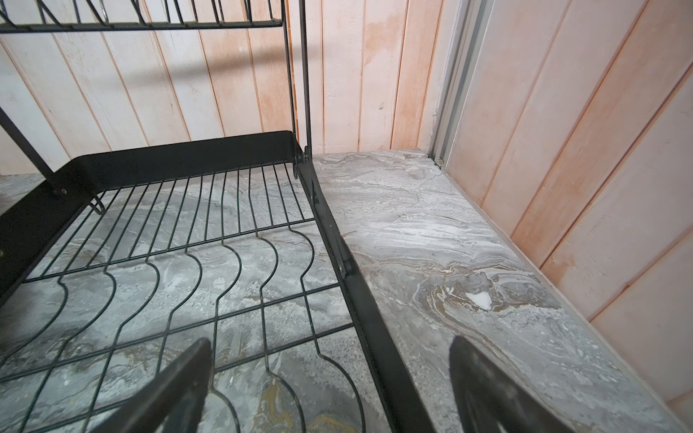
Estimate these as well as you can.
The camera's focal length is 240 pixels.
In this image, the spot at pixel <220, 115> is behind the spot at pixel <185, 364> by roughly 14.3 in.
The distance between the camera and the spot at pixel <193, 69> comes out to 15.6 in.
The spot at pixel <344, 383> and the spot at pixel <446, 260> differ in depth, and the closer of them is the spot at pixel <344, 383>.
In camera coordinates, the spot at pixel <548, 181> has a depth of 11.4 in.
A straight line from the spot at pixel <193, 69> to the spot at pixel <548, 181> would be 20.9 in long.
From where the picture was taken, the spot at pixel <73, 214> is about 11.1 in away.
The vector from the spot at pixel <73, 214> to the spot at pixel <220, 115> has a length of 9.8 in.
